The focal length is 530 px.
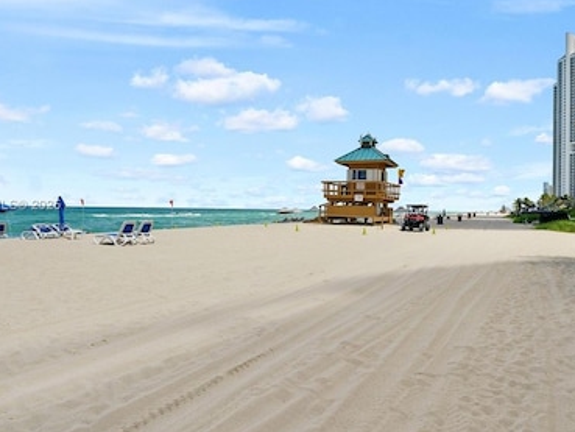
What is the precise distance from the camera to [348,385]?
15.8 feet

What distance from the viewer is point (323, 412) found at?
13.9ft

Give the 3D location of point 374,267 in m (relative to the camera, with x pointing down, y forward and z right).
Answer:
(1.43, 14.53, 2.46)

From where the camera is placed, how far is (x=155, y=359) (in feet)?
19.4

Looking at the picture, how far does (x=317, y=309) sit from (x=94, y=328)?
10.5 ft

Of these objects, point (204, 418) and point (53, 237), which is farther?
point (53, 237)

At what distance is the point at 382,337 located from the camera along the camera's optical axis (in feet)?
21.7

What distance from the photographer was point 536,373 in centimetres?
500

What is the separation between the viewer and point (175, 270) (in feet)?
46.2

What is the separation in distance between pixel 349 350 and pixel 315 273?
7.21 metres

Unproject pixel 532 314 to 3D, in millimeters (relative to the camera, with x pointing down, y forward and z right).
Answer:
(1539, 7839, 3826)

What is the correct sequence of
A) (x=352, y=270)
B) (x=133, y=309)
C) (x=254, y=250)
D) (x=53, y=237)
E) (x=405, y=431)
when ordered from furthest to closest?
(x=53, y=237), (x=254, y=250), (x=352, y=270), (x=133, y=309), (x=405, y=431)

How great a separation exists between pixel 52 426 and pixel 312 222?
4874cm

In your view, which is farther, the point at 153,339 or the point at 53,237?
the point at 53,237

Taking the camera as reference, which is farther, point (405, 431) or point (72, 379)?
point (72, 379)

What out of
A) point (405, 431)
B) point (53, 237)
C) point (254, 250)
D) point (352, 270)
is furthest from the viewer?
point (53, 237)

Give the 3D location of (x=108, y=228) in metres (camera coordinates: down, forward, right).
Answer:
(1.18, 54.69, -17.17)

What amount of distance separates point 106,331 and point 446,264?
10.4 meters

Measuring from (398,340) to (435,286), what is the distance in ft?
15.7

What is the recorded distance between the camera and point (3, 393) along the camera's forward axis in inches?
201

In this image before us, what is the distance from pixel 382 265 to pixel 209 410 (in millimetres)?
11047

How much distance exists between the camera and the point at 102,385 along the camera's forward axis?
5.15 meters

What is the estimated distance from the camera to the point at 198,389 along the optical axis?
193 inches
